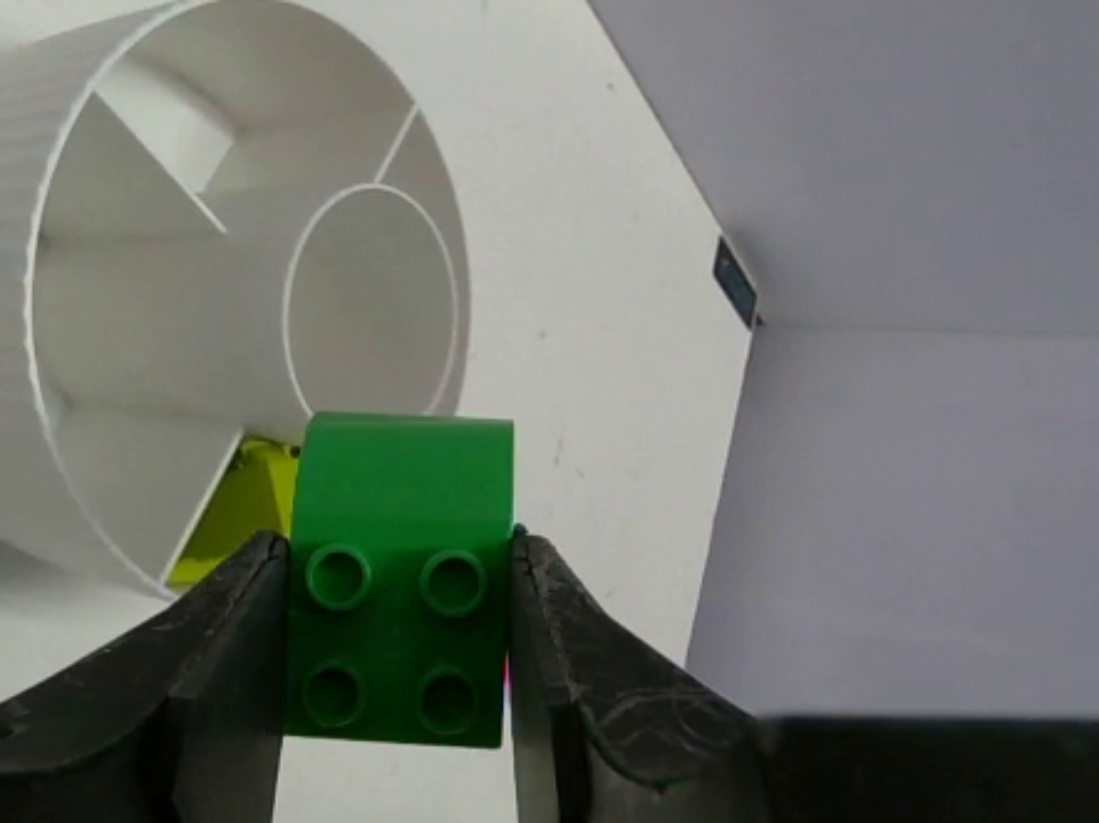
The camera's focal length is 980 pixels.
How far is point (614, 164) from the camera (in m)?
0.572
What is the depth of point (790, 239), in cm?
71.9
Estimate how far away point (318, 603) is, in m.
0.135
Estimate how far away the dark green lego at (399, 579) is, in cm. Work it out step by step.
True span ≈ 4.8 cm
Opposite edges: (392, 743), (407, 416)
Span in the image = √((407 − 392)² + (743 − 416)²) = 327 px
Distance = focal length × true span ÷ span in the image = 980 × 4.8 ÷ 327 = 14.4 cm
